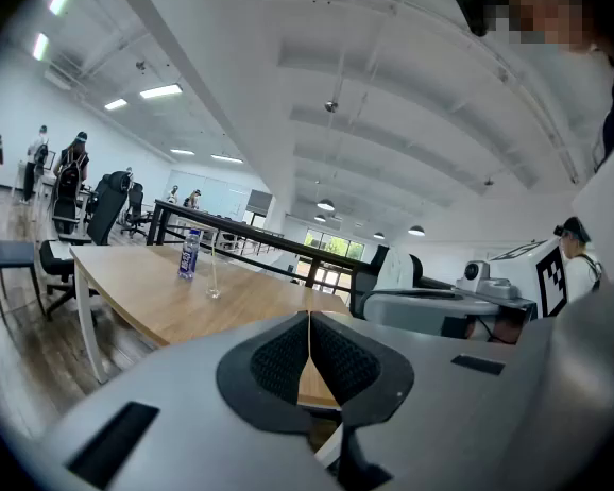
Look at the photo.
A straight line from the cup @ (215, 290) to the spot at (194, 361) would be 61 cm long.
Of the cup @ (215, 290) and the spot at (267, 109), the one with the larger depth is the spot at (267, 109).
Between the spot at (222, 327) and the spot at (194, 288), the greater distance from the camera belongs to the spot at (194, 288).
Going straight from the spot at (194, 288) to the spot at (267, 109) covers 298 cm.
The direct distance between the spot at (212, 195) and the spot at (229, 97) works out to 404 cm.
